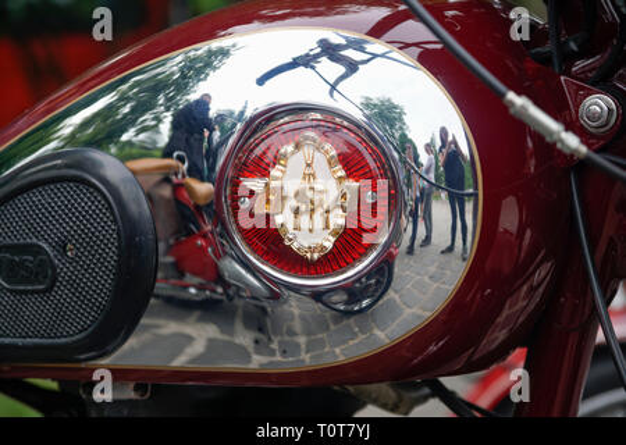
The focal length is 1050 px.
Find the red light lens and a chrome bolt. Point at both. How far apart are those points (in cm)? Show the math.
Red light lens: pixel (288, 171), depth ≈ 51.9 cm
Chrome bolt: pixel (598, 113), depth ≈ 51.0 cm
Offset in the image plane ≈ 15.4 cm
Depth offset = 51.9 − 51.0 = 0.9 cm
Distance = √(offset in the image plane² + depth offset²) = √(15.4² + 0.9²) = 15.4 cm
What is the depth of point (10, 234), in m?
0.573
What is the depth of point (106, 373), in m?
0.575
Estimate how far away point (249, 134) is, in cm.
52.7
